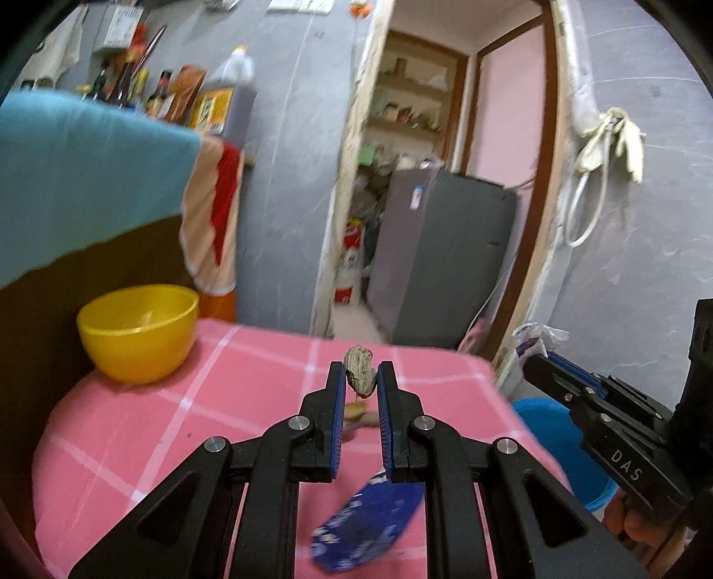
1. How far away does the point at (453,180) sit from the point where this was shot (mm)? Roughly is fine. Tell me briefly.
997mm, roughly.
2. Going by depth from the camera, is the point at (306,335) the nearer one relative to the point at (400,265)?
Yes
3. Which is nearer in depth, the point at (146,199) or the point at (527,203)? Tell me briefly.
Closer: the point at (146,199)
